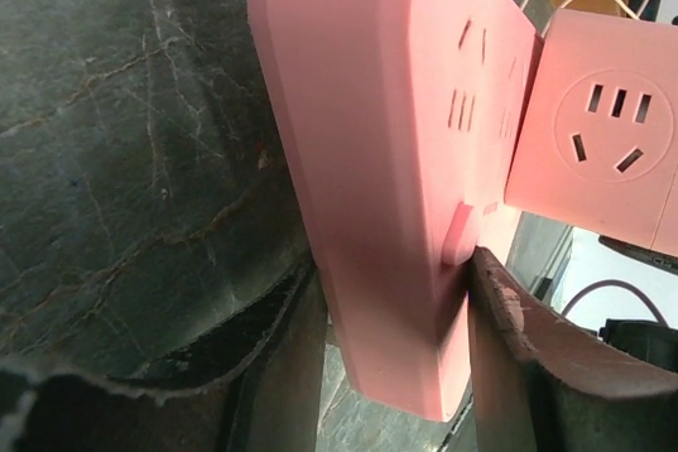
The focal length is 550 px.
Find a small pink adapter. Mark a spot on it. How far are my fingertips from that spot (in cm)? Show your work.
Where the fingertips would meet: pixel (395, 259), depth ~ 14.9 cm
Small pink adapter: pixel (399, 44), depth ~ 8.4 cm
Forward = object depth - fingertip depth = 8.4 - 14.9 = -6.5 cm
Right of the fingertips ~ 0.2 cm
Down from the fingertips ~ -4.1 cm
Distance = sqrt(forward**2 + right**2 + down**2) = sqrt((-6.5)**2 + 0.2**2 + (-4.1)**2) = 7.7 cm
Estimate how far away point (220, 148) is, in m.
0.12
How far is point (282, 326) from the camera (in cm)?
9.1
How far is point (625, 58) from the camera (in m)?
0.15
